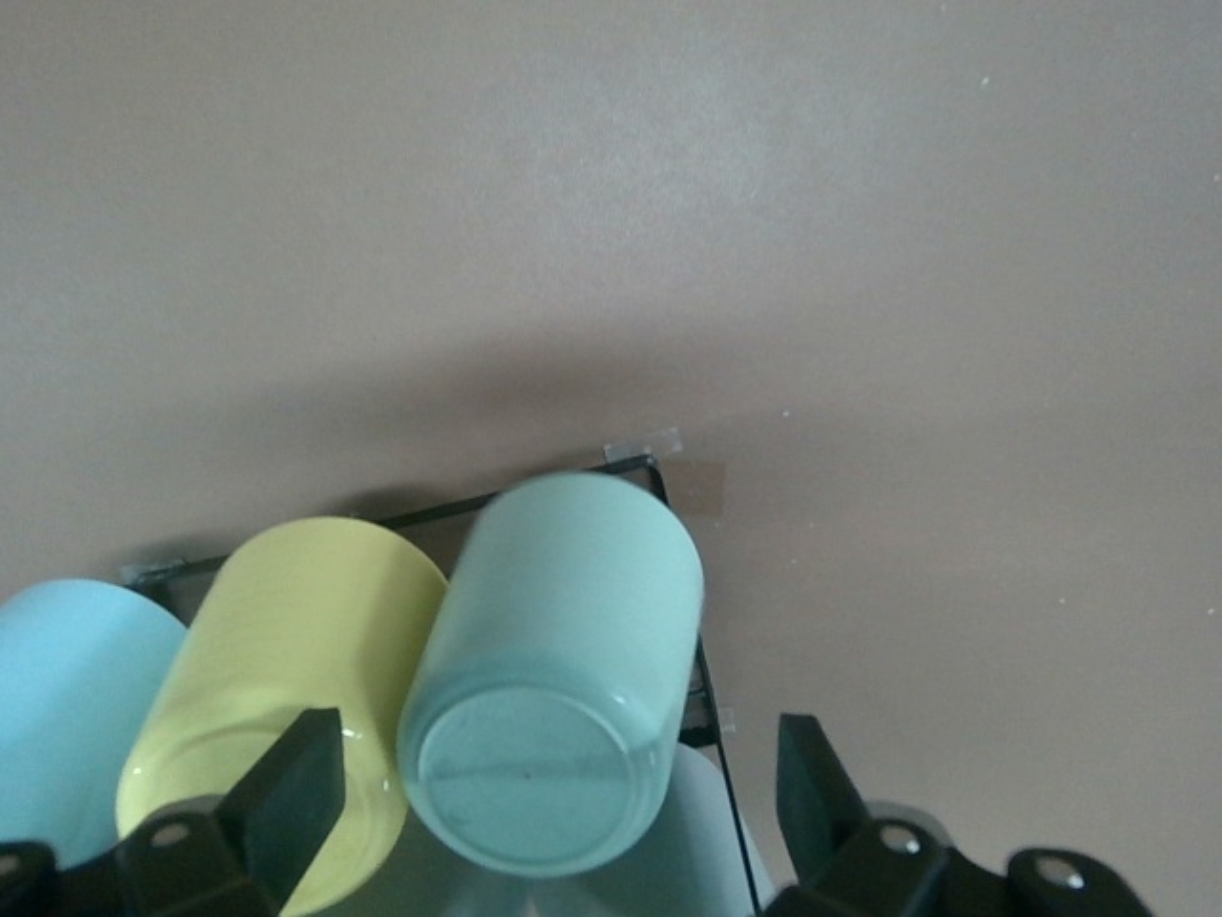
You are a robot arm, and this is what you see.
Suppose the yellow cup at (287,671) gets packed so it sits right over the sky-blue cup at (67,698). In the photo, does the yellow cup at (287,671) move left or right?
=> left
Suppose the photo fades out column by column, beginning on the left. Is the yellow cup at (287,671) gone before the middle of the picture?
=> yes
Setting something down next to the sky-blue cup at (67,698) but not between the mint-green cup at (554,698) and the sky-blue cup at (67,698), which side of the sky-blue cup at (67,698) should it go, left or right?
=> left
